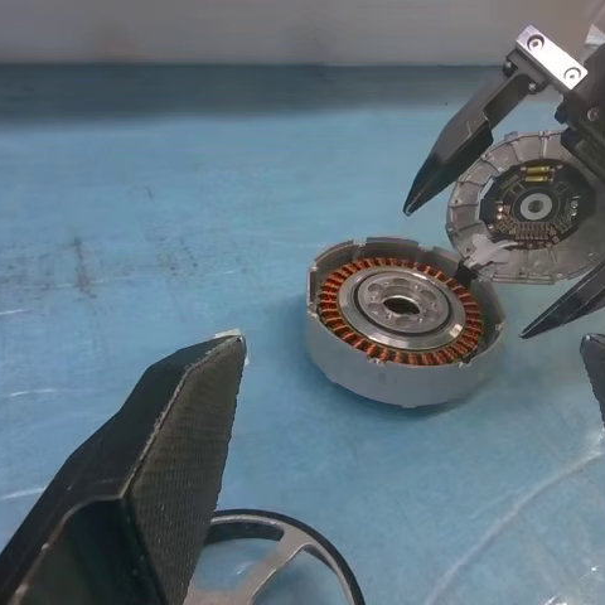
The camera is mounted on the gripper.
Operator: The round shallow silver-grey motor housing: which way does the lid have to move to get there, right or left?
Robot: left
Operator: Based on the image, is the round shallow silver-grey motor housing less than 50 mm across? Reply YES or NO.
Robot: NO
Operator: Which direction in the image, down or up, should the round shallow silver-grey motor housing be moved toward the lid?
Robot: up
